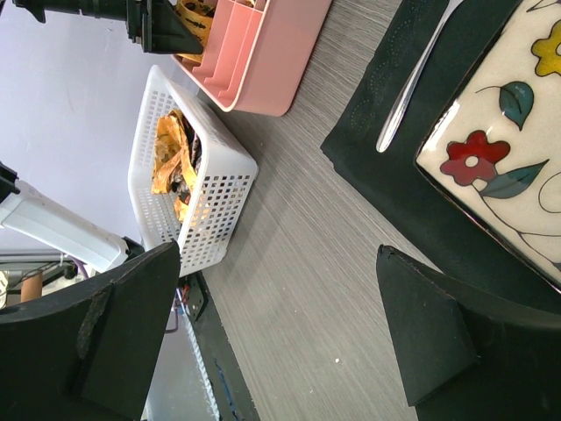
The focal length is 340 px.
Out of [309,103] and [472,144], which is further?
[309,103]

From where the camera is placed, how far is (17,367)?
60 millimetres

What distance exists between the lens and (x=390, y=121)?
12.28 inches

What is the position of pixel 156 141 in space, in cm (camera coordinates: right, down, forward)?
(-24.5, -13.4, 67.0)

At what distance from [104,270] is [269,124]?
368 mm

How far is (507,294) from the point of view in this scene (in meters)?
0.225

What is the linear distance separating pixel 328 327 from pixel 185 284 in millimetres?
391

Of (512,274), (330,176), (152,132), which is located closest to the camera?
(512,274)

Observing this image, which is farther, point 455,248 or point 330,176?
point 330,176

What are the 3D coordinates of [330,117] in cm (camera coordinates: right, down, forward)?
(5.5, -10.4, 38.9)

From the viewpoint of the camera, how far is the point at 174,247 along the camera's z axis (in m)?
0.144

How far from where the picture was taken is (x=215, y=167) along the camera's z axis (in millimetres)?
430

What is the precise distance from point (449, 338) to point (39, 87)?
784mm

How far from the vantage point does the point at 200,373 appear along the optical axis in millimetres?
627

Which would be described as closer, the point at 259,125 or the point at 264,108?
the point at 264,108

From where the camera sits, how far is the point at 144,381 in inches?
4.45

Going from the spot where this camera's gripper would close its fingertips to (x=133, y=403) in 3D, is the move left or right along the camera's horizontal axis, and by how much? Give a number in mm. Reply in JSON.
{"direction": "left", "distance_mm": 43}

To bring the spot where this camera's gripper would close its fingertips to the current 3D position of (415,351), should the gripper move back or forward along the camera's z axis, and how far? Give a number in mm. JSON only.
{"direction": "back", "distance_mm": 44}

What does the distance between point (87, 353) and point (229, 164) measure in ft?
1.246

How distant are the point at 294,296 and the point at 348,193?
150 millimetres

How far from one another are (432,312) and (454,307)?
13 millimetres

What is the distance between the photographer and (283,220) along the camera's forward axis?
1.479 ft

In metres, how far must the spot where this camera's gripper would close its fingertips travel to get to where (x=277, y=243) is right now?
0.311

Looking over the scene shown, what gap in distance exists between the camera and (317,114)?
40.6 centimetres

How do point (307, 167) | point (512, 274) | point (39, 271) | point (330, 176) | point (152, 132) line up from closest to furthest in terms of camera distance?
point (512, 274), point (330, 176), point (307, 167), point (152, 132), point (39, 271)

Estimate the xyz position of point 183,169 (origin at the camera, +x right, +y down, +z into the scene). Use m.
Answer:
(-0.173, -0.071, 0.605)

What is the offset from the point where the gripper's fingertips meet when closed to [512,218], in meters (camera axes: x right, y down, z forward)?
(0.151, -0.012, 0.069)
